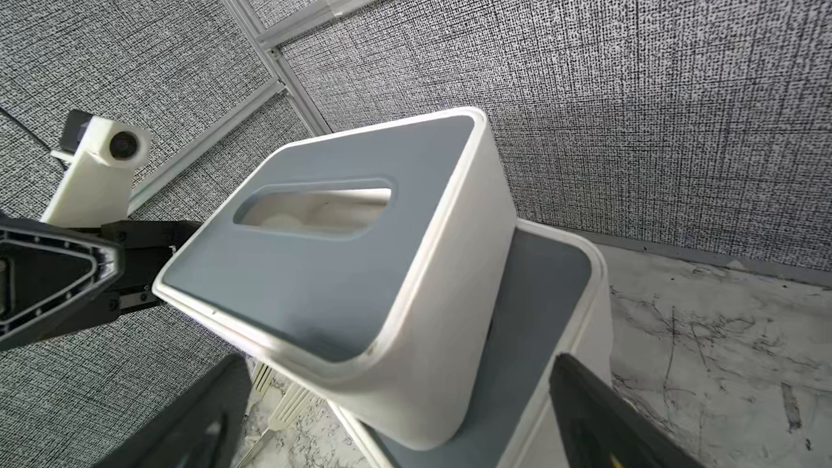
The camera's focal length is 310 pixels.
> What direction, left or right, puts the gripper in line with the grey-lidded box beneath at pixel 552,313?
right
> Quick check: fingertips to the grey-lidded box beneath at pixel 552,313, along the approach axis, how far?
3.2 cm
